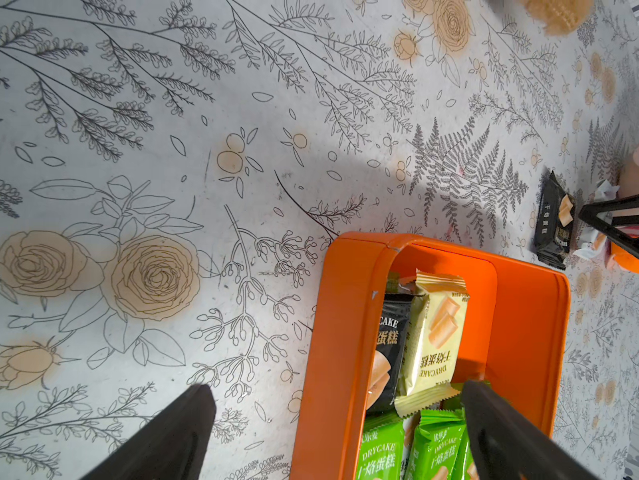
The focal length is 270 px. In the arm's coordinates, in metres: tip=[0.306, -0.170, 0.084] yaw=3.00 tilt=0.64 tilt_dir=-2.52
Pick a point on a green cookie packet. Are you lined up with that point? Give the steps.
Green cookie packet: pixel (379, 464)
Where the gripper would land if it went straight down: (271, 326)
Gap right in the image: about 0.058 m
Gap up in the image: about -0.080 m
Image right, in the arm's axes = (cos(yaw), sin(yaw)) = (cos(3.00), sin(3.00)) = (-0.990, 0.141)
Image up, in the arm's axes = (-sin(yaw), cos(yaw)) = (-0.141, -0.990)
Move = gap right * image right + gap up * image up = 0.058 * (-0.990, 0.141) + (-0.080) * (-0.141, -0.990) = (-0.046, 0.087) m
Target = tip + move = (0.306, -0.170) + (-0.046, 0.087) = (0.260, -0.083) m
Distance to move = sqrt((-0.046)^2 + 0.087^2) = 0.098 m
Lined up (within 0.02 m)? 0.098 >= 0.02, so no
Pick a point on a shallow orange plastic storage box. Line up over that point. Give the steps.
Shallow orange plastic storage box: pixel (515, 329)
Where the gripper would land if it went straight down: (271, 326)
Gap right in the image: about 0.215 m
Gap up in the image: about -0.029 m
Image right, in the arm's axes = (cos(yaw), sin(yaw)) = (cos(3.00), sin(3.00)) = (-0.990, 0.141)
Image up, in the arm's axes = (-sin(yaw), cos(yaw)) = (-0.141, -0.990)
Move = gap right * image right + gap up * image up = 0.215 * (-0.990, 0.141) + (-0.029) * (-0.141, -0.990) = (-0.209, 0.059) m
Target = tip + move = (0.306, -0.170) + (-0.209, 0.059) = (0.097, -0.111) m
Distance to move = sqrt((-0.209)^2 + 0.059^2) = 0.217 m
Lined up before moving (within 0.02 m)? 0.217 >= 0.02, so no
